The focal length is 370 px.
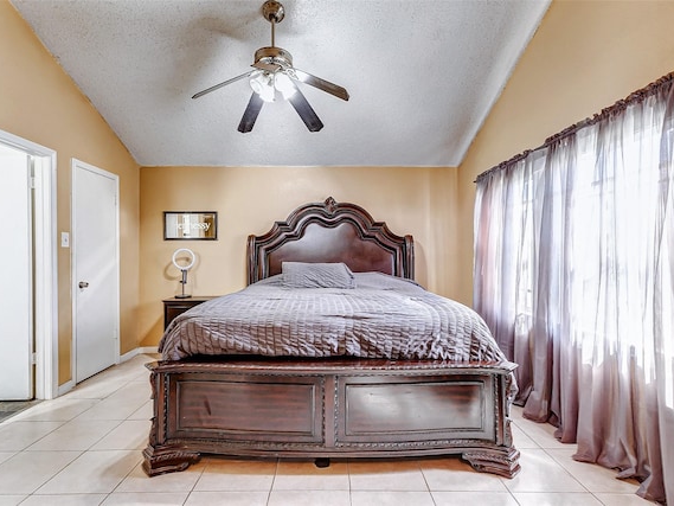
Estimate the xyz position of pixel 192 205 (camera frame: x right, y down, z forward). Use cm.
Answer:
(-175, -57, 454)

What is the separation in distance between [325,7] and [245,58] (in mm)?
817

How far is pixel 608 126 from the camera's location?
2.03 m

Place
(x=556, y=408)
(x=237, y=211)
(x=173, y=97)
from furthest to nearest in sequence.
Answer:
(x=237, y=211) → (x=173, y=97) → (x=556, y=408)

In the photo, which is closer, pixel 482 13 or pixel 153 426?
pixel 153 426

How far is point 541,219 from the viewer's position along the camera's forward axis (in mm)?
2623

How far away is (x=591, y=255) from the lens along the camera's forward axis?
7.19ft

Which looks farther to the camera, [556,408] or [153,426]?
[556,408]

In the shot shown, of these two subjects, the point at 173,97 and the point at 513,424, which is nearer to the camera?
the point at 513,424

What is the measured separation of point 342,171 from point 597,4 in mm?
2806

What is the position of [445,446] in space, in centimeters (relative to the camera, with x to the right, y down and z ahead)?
(60, 107, 203)

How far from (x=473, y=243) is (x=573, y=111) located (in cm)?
184

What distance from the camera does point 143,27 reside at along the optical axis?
2954 mm

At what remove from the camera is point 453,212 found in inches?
181

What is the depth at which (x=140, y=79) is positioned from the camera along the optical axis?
3.41m

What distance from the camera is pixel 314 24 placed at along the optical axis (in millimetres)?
2892

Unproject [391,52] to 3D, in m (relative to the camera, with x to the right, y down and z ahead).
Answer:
(0.46, -1.68, 3.10)

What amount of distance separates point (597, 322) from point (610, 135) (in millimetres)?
1056

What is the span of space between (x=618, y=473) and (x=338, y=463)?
1.52 meters

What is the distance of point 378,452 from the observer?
201 cm

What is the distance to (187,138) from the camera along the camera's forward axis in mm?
4091

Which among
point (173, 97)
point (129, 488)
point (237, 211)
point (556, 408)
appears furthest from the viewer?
point (237, 211)

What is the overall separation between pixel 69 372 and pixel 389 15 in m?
4.05
